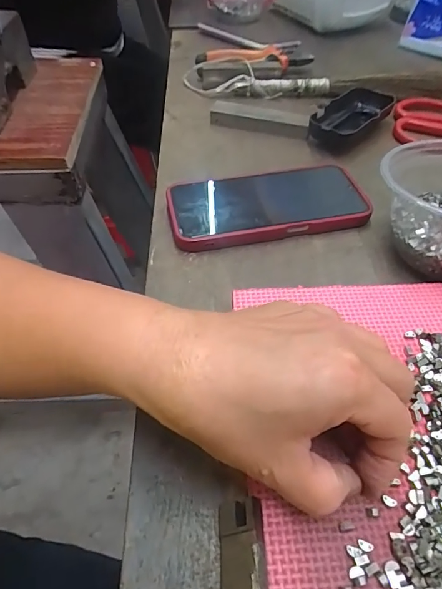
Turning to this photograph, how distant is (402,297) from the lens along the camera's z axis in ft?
0.917

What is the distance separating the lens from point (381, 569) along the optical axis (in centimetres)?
17.6

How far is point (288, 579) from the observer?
0.176 metres

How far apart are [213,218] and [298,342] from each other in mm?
190

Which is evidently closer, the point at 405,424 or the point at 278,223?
the point at 405,424

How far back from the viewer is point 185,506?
0.683ft

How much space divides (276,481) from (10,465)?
916 mm

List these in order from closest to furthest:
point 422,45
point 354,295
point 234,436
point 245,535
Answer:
point 234,436 → point 245,535 → point 354,295 → point 422,45

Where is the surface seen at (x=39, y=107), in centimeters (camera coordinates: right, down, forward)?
(-25.0, -25.9, 56.3)

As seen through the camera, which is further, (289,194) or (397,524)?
(289,194)

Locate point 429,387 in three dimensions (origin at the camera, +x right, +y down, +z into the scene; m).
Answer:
(0.118, 0.053, 0.231)

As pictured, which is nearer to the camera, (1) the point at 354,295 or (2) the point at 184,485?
(2) the point at 184,485

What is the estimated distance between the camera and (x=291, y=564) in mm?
180

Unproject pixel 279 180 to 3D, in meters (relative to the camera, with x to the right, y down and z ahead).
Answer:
(0.054, -0.104, 0.373)

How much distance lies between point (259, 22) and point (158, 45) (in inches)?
19.79

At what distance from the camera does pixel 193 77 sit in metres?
0.527

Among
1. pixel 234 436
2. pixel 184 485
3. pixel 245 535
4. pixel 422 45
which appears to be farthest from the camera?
pixel 422 45

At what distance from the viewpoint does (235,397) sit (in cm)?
15.8

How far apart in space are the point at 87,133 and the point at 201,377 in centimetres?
51.5

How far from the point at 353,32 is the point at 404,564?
2.432 ft

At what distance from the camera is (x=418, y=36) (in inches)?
23.56

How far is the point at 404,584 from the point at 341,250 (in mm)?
225

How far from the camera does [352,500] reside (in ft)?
0.644
